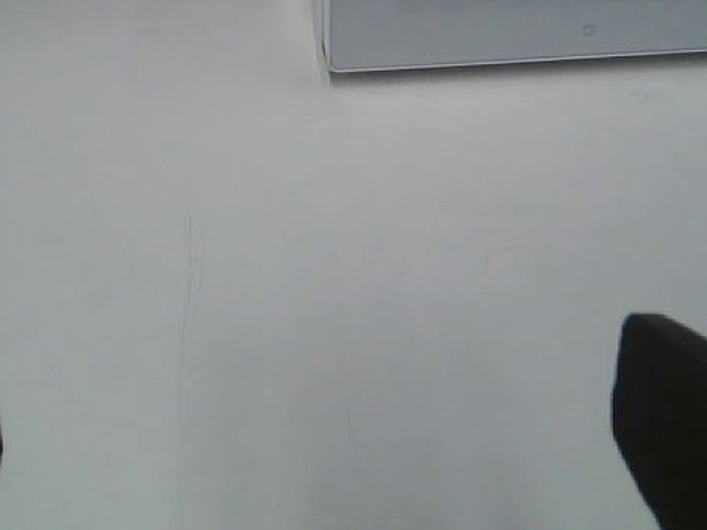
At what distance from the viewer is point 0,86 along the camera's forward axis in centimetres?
53.4

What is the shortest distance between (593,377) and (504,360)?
0.147 ft

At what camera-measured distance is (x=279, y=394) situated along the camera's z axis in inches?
15.91

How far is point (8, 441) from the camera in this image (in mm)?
387

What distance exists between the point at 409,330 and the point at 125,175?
208 millimetres

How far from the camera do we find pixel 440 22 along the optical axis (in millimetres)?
503

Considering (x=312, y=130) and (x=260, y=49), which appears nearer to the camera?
(x=312, y=130)

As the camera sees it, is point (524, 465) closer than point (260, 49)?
Yes

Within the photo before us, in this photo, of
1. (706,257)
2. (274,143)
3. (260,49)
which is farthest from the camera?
(260,49)

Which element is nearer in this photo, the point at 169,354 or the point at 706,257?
the point at 169,354

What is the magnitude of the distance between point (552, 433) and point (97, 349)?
23.9cm

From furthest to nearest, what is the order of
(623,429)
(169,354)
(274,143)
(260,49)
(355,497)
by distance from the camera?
(260,49) → (274,143) → (169,354) → (355,497) → (623,429)

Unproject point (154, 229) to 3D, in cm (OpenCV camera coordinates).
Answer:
(-12.1, -2.2, 46.3)

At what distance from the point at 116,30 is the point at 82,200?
0.17 metres

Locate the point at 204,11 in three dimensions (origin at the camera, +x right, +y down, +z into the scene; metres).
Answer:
(-0.116, -0.198, 0.584)

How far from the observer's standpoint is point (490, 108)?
52.5 cm

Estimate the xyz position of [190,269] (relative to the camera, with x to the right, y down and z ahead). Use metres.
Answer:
(-0.095, 0.003, 0.447)

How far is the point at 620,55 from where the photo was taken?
54.7 centimetres

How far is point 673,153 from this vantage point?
0.50 metres

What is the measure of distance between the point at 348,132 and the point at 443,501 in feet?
0.80

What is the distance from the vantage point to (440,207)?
47.6 centimetres

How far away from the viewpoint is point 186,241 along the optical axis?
0.46 m

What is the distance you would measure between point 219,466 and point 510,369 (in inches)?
6.14
